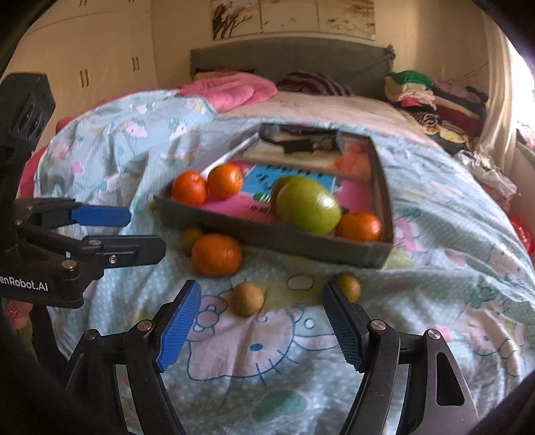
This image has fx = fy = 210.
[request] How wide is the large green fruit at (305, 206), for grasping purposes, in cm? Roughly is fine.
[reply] ~5 cm
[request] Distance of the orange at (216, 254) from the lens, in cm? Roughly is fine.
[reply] ~15 cm
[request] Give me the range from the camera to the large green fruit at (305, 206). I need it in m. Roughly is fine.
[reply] ~0.14 m
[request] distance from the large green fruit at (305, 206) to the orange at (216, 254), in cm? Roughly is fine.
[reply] ~7 cm
